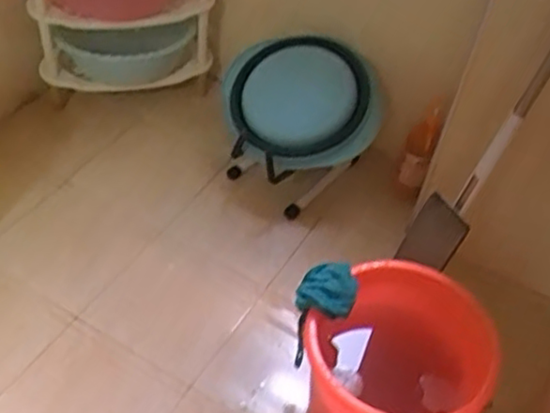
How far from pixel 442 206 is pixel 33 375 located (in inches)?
34.02

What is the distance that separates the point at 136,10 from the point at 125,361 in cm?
85.9

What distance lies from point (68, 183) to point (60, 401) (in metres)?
0.571

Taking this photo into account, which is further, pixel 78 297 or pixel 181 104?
pixel 181 104

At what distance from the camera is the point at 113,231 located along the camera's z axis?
161.8 cm

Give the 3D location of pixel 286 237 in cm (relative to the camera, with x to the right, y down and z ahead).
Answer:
(2.8, 7.4, 165.6)

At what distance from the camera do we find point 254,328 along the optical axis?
157.6 cm

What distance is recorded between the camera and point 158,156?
175.5 cm

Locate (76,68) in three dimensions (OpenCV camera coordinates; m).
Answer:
(-0.514, -0.356, 1.744)

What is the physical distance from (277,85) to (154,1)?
1.205 ft

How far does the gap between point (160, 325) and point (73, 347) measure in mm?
188

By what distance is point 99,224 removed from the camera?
1.625 m

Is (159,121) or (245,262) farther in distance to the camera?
(159,121)

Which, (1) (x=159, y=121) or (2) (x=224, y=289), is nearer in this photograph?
(2) (x=224, y=289)

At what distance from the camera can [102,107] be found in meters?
1.795

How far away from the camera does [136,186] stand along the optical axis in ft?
5.561

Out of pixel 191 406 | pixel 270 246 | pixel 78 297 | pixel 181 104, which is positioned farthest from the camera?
pixel 181 104

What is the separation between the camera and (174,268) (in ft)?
5.193

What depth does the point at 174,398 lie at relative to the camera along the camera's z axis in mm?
1331

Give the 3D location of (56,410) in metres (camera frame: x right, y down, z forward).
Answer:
(-0.419, 0.392, 1.288)

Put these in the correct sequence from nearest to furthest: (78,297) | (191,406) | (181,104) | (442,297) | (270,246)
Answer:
(442,297), (191,406), (78,297), (270,246), (181,104)

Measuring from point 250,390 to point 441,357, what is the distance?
1.543 ft

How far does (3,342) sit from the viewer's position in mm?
1381
